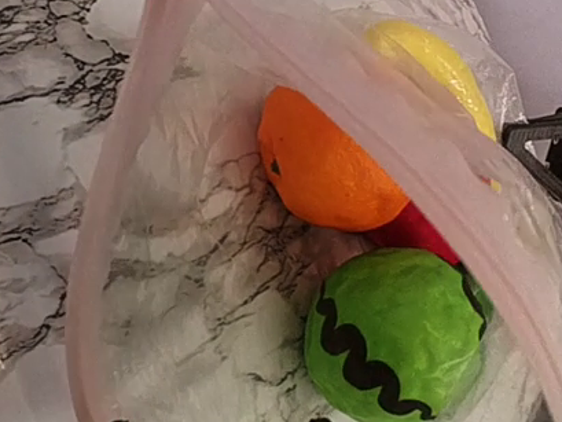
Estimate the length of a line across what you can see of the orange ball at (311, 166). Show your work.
True size ~ 6.6 cm
Opposite edges: (261, 120), (377, 226)
Apparent size = sqrt((377 - 261)**2 + (226 - 120)**2) = 157 px
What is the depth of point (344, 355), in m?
0.162
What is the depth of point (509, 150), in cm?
26.1
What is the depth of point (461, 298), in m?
0.156
